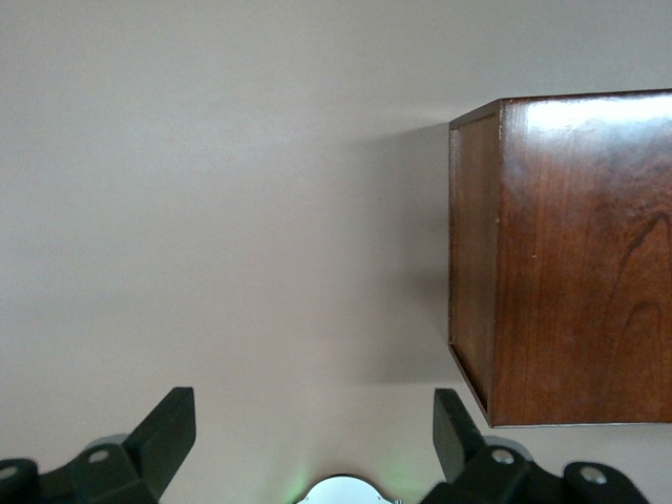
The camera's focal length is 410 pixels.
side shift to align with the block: right by 0.232 meters
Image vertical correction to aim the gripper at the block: up
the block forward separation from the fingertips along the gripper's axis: 0.245 meters
